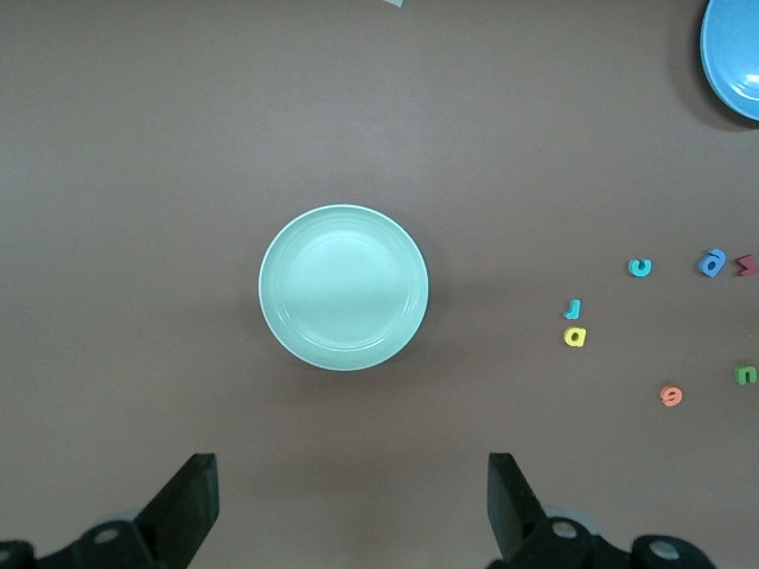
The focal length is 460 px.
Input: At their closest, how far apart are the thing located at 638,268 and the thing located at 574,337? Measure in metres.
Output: 0.088
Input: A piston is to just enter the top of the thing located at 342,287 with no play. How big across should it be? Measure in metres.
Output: 0.185
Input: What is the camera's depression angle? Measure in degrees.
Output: 81
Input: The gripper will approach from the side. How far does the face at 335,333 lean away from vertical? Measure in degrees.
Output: 85
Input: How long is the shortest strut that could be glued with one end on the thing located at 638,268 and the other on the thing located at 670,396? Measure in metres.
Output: 0.155
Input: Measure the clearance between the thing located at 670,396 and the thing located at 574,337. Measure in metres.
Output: 0.130
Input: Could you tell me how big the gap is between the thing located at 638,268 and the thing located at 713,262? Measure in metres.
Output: 0.061
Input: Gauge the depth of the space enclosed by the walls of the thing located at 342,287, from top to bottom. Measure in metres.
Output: 0.019
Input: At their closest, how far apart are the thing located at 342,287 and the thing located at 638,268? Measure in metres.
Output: 0.255
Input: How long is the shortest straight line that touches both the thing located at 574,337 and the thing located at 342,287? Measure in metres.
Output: 0.184
